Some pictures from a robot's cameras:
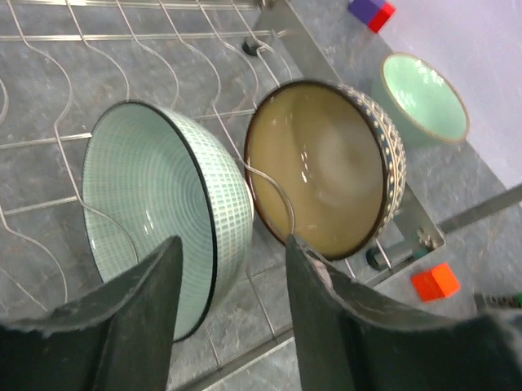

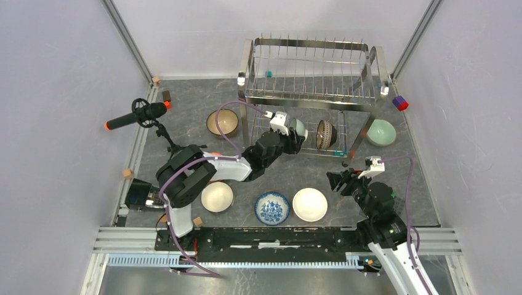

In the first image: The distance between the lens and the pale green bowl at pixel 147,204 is 19.4 cm.
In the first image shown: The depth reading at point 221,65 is 36.5 cm.
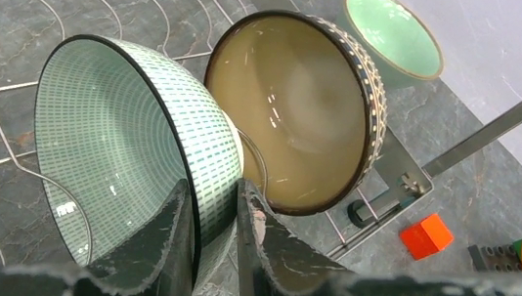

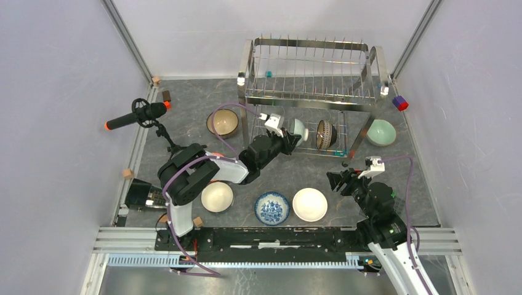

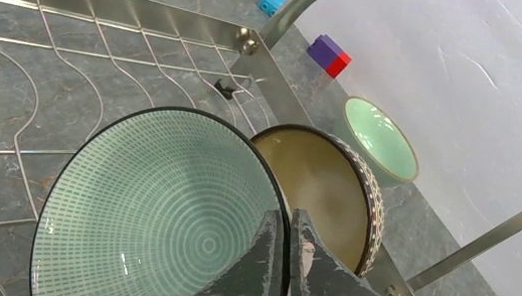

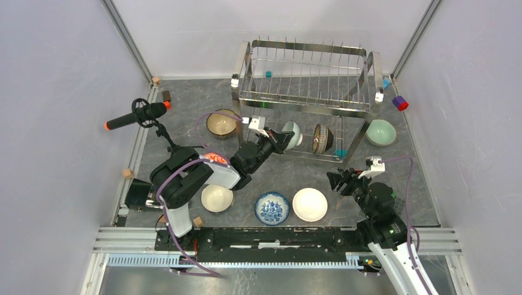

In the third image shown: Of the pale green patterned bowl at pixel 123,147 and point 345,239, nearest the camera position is the pale green patterned bowl at pixel 123,147.
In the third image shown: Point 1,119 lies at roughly 24.3 cm from the camera.
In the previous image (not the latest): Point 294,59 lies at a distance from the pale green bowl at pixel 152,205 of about 48.8 cm.
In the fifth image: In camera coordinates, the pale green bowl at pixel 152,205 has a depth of 17.7 cm.
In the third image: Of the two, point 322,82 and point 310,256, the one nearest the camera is point 310,256.
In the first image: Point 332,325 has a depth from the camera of 7.3 cm.
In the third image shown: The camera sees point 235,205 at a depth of 14.0 cm.
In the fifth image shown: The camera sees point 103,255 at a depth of 17.2 cm.
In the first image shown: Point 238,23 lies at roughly 41.0 cm from the camera.
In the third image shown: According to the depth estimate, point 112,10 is 33.6 cm from the camera.
